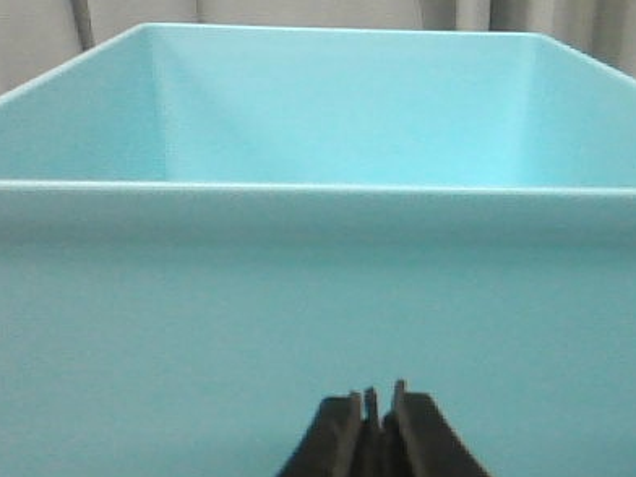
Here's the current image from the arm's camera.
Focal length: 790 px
- distant one of the point at (x=68, y=224), the point at (x=0, y=161): the point at (x=0, y=161)
- distance from camera to the point at (x=604, y=112): 35.8 centimeters
- sensor-to-point at (x=531, y=219) distance: 18.9 centimeters
- depth of the point at (x=257, y=265): 19.6 centimeters
- Distance (the point at (x=531, y=219), the point at (x=0, y=161)): 17.4 centimeters
